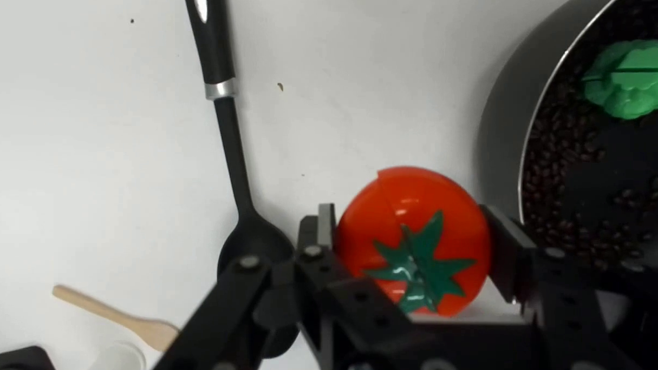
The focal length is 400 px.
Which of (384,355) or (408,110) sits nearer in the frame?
(384,355)

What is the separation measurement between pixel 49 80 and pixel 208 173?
0.149 meters

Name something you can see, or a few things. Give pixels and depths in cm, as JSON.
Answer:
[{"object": "red tomato", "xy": [417, 215], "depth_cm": 14.0}]

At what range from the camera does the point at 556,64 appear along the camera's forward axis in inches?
8.18

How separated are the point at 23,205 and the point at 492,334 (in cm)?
41.3

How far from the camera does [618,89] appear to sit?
10.49 inches

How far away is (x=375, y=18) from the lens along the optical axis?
302 millimetres

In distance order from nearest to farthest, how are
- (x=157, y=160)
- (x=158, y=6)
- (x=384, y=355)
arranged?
1. (x=384, y=355)
2. (x=158, y=6)
3. (x=157, y=160)

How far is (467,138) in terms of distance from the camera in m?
0.319

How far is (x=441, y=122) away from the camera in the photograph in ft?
1.044

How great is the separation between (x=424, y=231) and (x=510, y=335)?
0.164 ft

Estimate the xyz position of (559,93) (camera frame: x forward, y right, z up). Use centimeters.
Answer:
(29.8, 17.3, 6.9)

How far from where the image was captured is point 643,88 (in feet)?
0.804

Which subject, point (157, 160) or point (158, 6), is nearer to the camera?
point (158, 6)

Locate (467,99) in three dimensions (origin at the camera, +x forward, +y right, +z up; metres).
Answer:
(0.312, 0.109, 0.068)

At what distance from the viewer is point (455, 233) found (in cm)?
14.0

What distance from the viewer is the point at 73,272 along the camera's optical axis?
37.6cm

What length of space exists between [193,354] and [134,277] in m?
0.332
